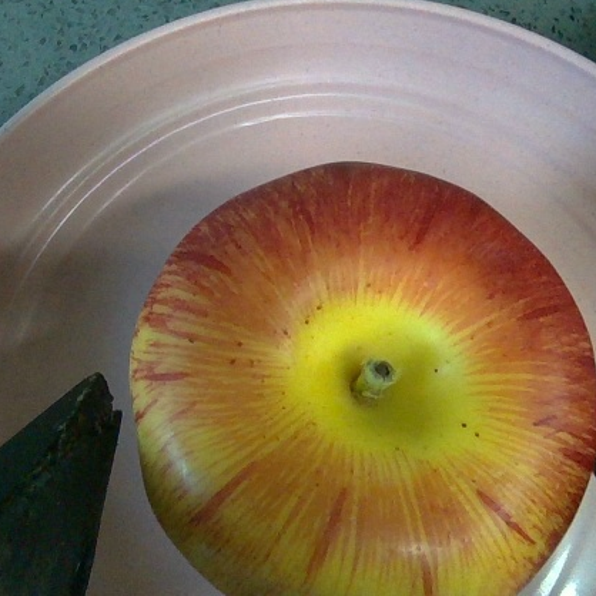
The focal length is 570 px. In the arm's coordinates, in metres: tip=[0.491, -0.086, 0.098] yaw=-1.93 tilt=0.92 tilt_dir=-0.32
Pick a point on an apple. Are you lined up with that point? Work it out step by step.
Apple: at (367, 384)
Spot straight below the gripper: (337, 382)
Gap right in the image ≈ 0.002 m
Gap up in the image ≈ -0.006 m
Image right, in the arm's axes = (cos(yaw), sin(yaw)) = (cos(-1.93), sin(-1.93)) = (-0.352, -0.936)
Image up, in the arm's axes = (-sin(yaw), cos(yaw)) = (0.936, -0.352)
Move = gap right × image right + gap up × image up = 0.002 × (-0.352, -0.936) + (-0.006) × (0.936, -0.352) = (-0.006, 0.000) m
Target = tip + move = (0.491, -0.086) + (-0.006, 0.000) = (0.485, -0.086) m
Length of the move = √((-0.006)² + 0.000²) = 0.006 m
Lined up (within 0.02 m)? 0.006 < 0.02, so yes
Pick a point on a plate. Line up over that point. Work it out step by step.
Plate: at (46, 238)
Spot straight below the gripper: (337, 382)
Gap right in the image ≈ -0.069 m
Gap up in the image ≈ 0.039 m
Image right, in the arm's axes = (cos(yaw), sin(yaw)) = (cos(-1.93), sin(-1.93)) = (-0.352, -0.936)
Image up, in the arm's axes = (-sin(yaw), cos(yaw)) = (0.936, -0.352)
Move = gap right × image right + gap up × image up = -0.069 × (-0.352, -0.936) + 0.039 × (0.936, -0.352) = (0.061, 0.051) m
Target = tip + move = (0.491, -0.086) + (0.061, 0.051) = (0.552, -0.035) m
Length of the move = √(0.061² + 0.051²) = 0.080 m
Lined up already (within 0.02 m)? 0.080 ≥ 0.02, so no
